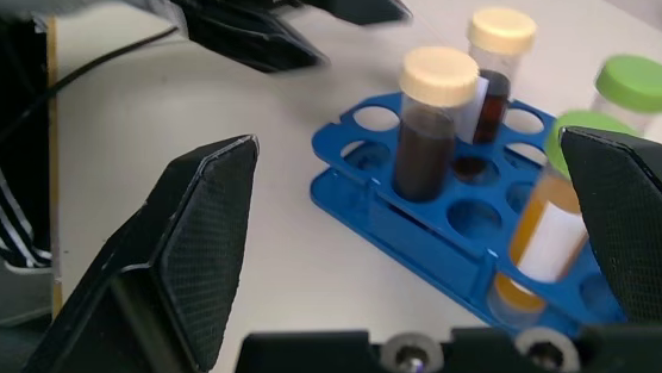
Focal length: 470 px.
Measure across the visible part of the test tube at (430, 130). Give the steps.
Real size ≈ 7.2 cm
Edges: (418, 202), (444, 48)
Size in the image = √((444 − 418)² + (202 − 48)²) = 156 px
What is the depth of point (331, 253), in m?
0.26
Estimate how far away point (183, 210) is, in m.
0.07
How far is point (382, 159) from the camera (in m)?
0.25
